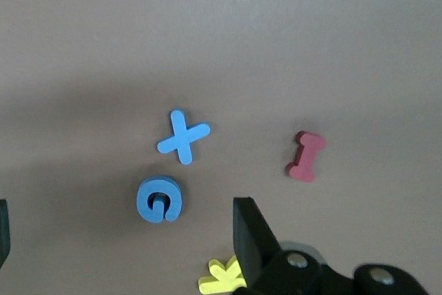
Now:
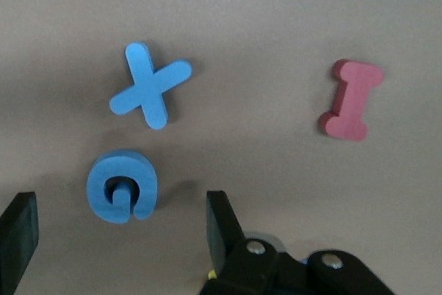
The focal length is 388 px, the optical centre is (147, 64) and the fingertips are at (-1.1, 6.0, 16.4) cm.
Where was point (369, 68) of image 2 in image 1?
[318, 138]
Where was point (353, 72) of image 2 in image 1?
[308, 139]
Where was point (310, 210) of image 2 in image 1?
[277, 224]
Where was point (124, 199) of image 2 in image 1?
[160, 207]
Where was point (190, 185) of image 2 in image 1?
[202, 202]
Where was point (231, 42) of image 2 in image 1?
[234, 114]
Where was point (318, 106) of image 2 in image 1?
[286, 158]
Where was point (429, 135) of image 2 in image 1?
[352, 182]
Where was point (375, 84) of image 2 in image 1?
[321, 148]
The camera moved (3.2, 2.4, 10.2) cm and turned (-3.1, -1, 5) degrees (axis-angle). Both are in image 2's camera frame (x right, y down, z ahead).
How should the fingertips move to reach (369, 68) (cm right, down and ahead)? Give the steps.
Match in image 1: (318, 138)
Lens distortion: small
With the camera's turn undone = (318, 138) rotated by (3.1, 1, -5) degrees = (330, 102)
Shift in x = 330 − 369 = -39 px
Pixels from centre = 330 − 147 = 183 px
Depth = (focal length × move right − pixels from centre × move ahead) / shift = (388 × 3.2 − 183 × 10.2) / (-39) = (1241.6 − 1866.6) / (-39) = -625 / (-39) = 16.0 cm
Right of the camera = (x − centre x) × depth / focal length = (369 − 147) × 16.0 / 388 = 9.2 cm
Down from the camera = (y − centre y) × depth / focal length = (68 − 64) × 16.0 / 388 = 0.2 cm
From the fingertips = (right, down, depth) − fingertips = (9.2, 0.2, 16.0) − (-1.1, 6.0, 16.4) = (10.3, -5.8, -0.4) cm
Is that point where the fingertips would close? no
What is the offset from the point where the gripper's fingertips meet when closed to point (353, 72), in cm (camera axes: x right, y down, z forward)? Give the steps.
Match in image 1: (308, 139)
Lens distortion: small
With the camera's turn undone = (308, 139) rotated by (3.1, 1, -5) degrees = (320, 103)
Shift in x = 320 − 353 = -33 px
Pixels from centre = 320 − 147 = 173 px
Depth = (focal length × move right − pixels from centre × move ahead) / shift = (388 × 3.2 − 173 × 10.2) / (-33) = (1241.6 − 1764.6) / (-33) = -523 / (-33) = 15.8 cm
Right of the camera = (x − centre x) × depth / focal length = (353 − 147) × 15.8 / 388 = 8.4 cm
Down from the camera = (y − centre y) × depth / focal length = (72 − 64) × 15.8 / 388 = 0.3 cm
From the fingertips = (right, down, depth) − fingertips = (8.4, 0.3, 15.8) − (-1.1, 6.0, 16.4) = (9.5, -5.7, -0.6) cm
Is that point where the fingertips would close? no
